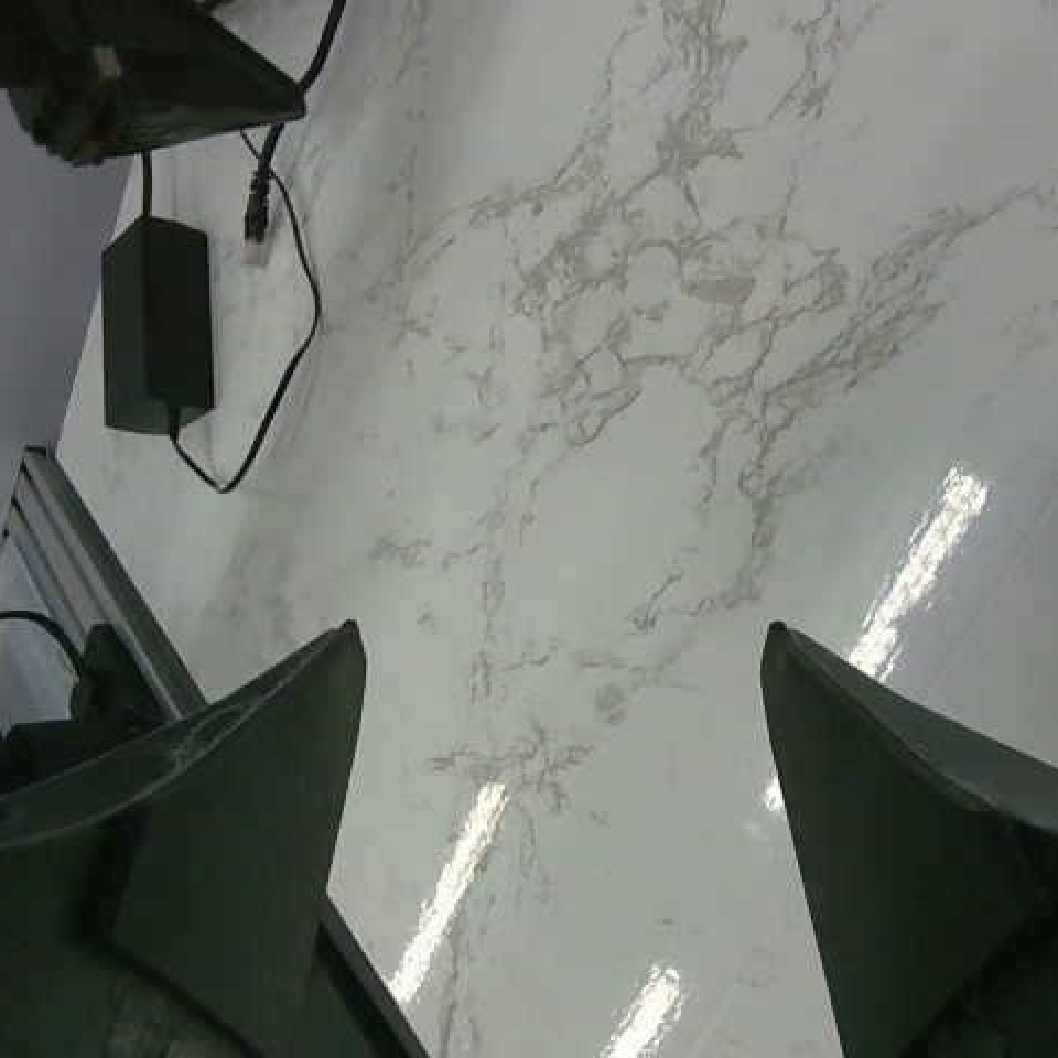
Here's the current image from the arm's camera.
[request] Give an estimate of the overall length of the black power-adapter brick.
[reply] approximately 11.5 cm
